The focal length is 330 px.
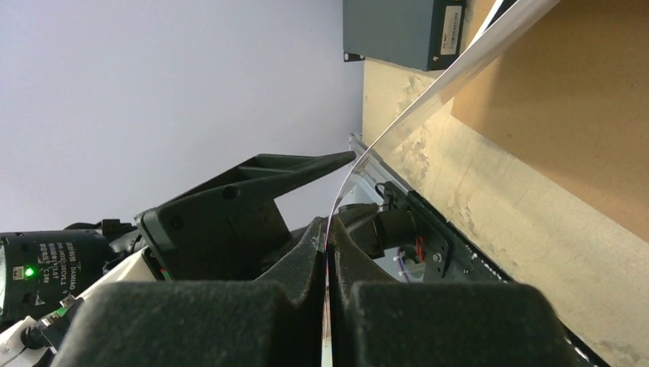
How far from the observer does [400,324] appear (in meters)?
0.031

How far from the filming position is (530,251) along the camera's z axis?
338mm

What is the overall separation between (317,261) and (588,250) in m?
0.291

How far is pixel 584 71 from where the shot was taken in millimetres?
254

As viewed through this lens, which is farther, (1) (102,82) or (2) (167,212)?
(1) (102,82)

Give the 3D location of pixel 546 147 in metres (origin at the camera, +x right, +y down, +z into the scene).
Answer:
(0.195, -0.038, 0.297)

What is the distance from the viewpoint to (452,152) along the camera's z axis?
0.432 metres

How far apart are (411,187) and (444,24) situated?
0.270 m

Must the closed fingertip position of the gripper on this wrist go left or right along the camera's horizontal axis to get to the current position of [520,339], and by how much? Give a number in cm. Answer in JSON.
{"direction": "right", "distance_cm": 1.9}

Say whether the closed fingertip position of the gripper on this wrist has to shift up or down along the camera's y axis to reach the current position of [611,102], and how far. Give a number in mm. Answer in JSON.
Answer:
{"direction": "up", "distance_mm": 78}

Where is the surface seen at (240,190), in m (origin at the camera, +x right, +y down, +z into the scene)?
(-0.052, 0.001, 0.190)

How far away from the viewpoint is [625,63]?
228mm

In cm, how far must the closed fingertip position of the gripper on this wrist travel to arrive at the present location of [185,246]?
8.3

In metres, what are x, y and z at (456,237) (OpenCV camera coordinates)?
(0.171, 0.066, 0.452)

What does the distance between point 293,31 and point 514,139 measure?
1.480 ft

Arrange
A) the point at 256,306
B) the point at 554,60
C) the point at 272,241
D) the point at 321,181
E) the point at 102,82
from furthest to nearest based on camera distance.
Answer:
the point at 321,181 > the point at 102,82 > the point at 554,60 > the point at 272,241 > the point at 256,306

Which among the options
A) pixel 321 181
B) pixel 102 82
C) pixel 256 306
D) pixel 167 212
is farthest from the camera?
pixel 321 181

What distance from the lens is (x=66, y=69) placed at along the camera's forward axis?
54.4 centimetres

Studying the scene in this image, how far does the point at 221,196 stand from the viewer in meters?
0.186

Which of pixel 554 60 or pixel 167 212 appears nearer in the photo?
pixel 167 212

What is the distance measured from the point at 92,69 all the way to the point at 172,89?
0.411ft

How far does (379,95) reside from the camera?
0.604 m

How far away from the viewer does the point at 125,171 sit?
2.139ft

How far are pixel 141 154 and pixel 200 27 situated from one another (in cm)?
26.9

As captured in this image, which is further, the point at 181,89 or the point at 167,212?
the point at 181,89

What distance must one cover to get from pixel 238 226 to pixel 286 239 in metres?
0.045

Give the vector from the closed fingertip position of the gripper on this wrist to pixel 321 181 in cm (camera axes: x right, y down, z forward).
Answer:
(-2.0, -3.3, 65.3)
